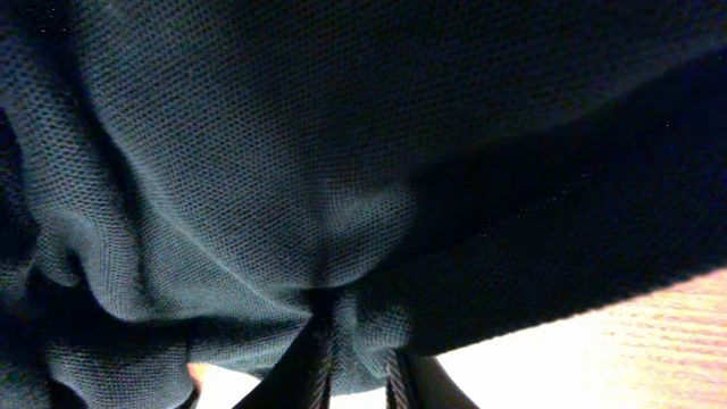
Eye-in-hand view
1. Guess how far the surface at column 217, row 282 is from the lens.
0.092 meters
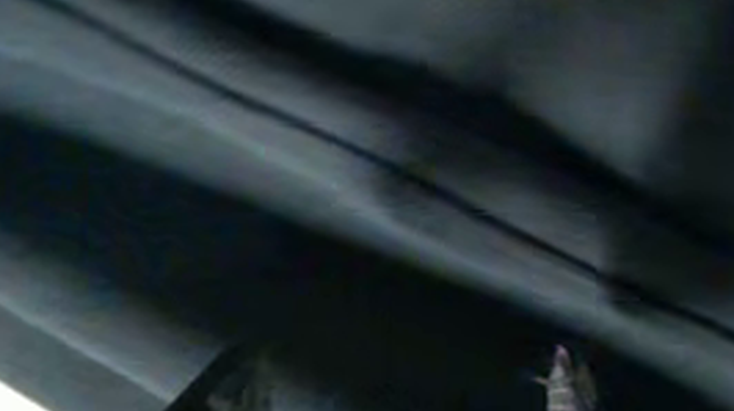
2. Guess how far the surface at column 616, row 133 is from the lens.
0.103 meters
